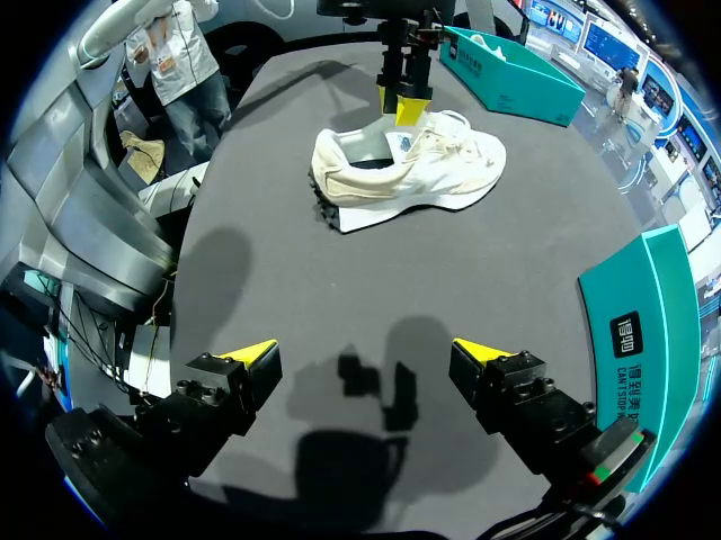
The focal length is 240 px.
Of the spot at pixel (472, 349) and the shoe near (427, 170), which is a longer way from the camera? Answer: shoe near (427, 170)
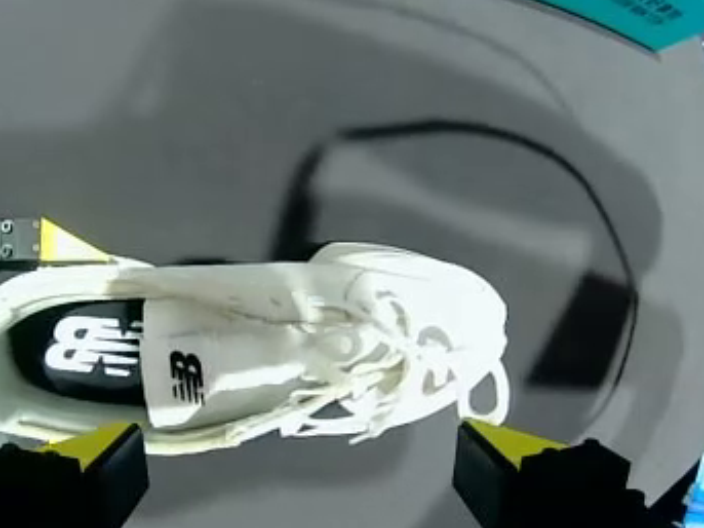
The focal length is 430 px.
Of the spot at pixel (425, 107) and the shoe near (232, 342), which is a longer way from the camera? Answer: spot at pixel (425, 107)
